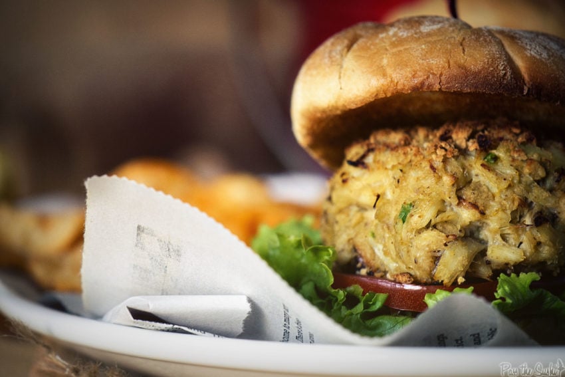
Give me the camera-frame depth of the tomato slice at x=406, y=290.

27.1 centimeters.

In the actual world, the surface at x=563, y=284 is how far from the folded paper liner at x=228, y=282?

11.2 centimeters.

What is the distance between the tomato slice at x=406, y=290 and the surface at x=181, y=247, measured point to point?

7.6 centimeters.

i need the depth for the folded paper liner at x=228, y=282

27.1 centimeters.

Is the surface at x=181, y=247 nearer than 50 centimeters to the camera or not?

Yes.

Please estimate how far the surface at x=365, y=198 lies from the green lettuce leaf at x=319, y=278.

3.4 centimeters.

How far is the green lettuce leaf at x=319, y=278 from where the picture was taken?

29.9 centimeters.

